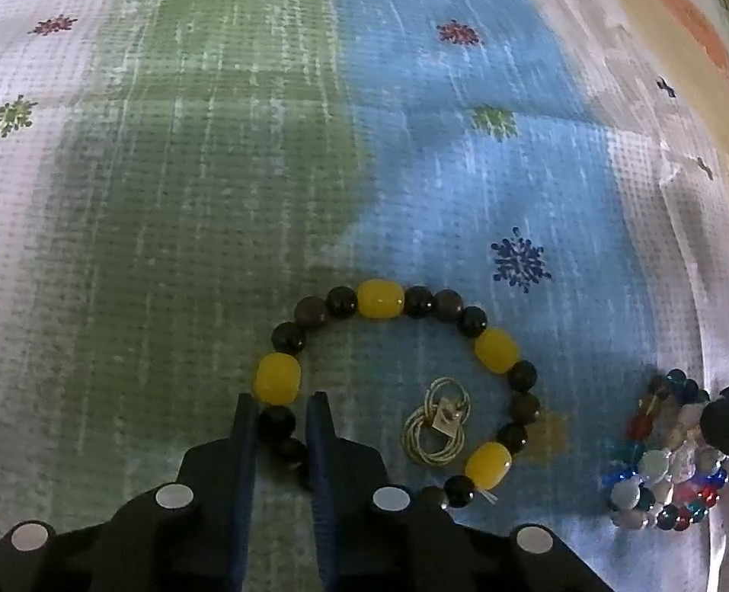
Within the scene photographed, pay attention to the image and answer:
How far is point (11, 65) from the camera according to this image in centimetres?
13.7

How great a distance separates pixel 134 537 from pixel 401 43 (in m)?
0.20

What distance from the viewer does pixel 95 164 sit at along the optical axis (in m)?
0.13

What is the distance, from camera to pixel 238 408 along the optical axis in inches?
4.20

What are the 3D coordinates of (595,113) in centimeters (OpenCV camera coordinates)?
(11.3, -8.4, 19.1)

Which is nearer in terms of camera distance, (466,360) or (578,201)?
(466,360)

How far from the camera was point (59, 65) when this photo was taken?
14.2 cm

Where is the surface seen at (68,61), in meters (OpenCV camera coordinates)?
(-0.115, -0.097, 0.144)

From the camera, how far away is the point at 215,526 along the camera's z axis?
0.214 feet

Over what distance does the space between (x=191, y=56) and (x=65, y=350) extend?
12.1cm

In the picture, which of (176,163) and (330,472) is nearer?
(330,472)

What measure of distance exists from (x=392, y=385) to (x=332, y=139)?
8.5 cm

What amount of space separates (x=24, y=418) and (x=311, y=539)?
0.08 meters

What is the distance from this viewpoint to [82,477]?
0.10 meters

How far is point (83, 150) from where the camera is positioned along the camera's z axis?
0.437ft

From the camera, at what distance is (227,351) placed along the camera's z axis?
123mm

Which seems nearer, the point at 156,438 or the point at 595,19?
the point at 156,438
